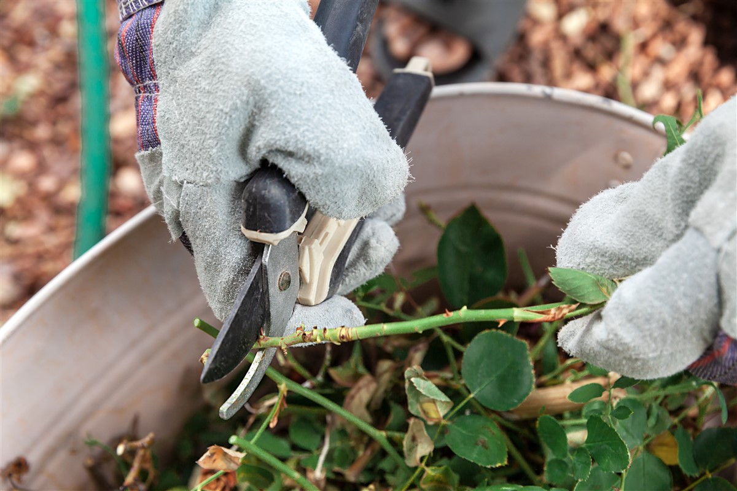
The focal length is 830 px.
Bigger in real life: the green rose stem at x=425, y=324 or the green leaf at x=470, y=259?
a. the green leaf
b. the green rose stem
Answer: b
From end to end, how long is the shear blade at x=274, y=313 (inches)? A rough figure will do.
Answer: 3 inches.
